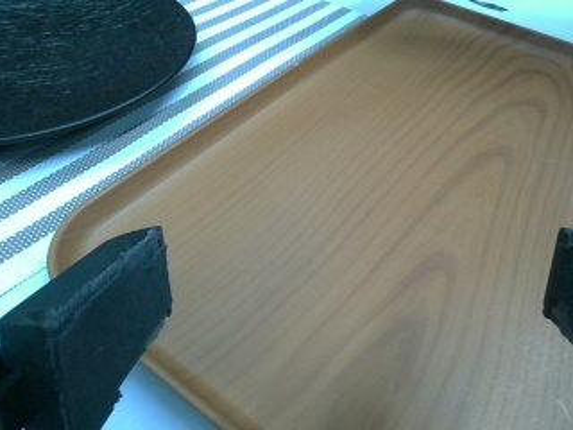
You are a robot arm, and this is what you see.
Query: How far apart are pixel (x=407, y=165) and pixel (x=554, y=373) in real space, point to point? Answer in millimetres. Leave out the unit.
Result: 122
Query: i need the depth for pixel (x=471, y=355)
Answer in millimetres. Leave out the unit.
Result: 146
Query: Please tell me the depth of pixel (x=282, y=172) as seen from the camera. Answer in millimetres. Leave out the unit.
Result: 210
